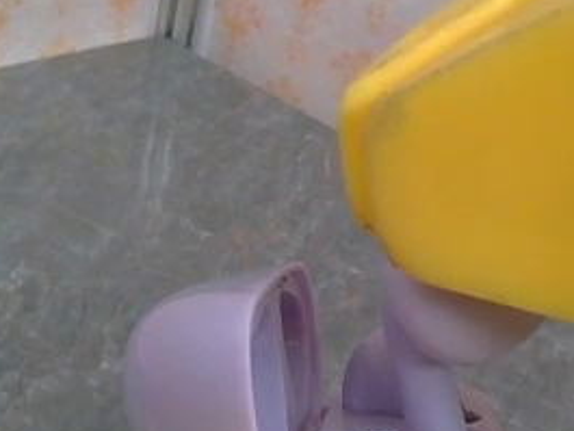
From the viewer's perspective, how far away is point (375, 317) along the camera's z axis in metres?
0.538

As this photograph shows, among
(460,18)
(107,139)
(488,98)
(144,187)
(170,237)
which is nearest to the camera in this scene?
(488,98)

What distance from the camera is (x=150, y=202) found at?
59.1cm

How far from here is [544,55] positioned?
2.33 inches

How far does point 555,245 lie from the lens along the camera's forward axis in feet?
0.203

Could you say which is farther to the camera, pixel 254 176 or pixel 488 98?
pixel 254 176

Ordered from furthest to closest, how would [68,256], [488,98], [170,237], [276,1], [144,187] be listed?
[276,1], [144,187], [170,237], [68,256], [488,98]

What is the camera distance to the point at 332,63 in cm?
80.3

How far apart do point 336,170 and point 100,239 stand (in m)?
0.222

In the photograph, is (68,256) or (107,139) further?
(107,139)

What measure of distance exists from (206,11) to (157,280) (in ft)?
1.367

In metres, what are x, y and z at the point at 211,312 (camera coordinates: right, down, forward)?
(-0.007, 0.009, 0.077)

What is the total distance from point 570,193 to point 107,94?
0.677 m

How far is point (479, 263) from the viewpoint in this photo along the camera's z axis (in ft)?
0.217

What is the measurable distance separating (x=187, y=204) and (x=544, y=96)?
54.6cm

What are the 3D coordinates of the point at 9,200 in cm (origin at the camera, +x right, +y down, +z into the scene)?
(-17.1, -0.8, 55.7)

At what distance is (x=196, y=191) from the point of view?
0.615 metres

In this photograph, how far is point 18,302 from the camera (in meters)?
0.479

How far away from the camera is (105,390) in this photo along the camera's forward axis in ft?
1.433

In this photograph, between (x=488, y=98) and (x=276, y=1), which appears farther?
(x=276, y=1)

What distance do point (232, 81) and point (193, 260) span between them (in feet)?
0.938

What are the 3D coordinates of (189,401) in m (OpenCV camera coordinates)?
(-0.008, 0.016, 0.073)

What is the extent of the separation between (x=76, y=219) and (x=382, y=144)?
0.504 metres
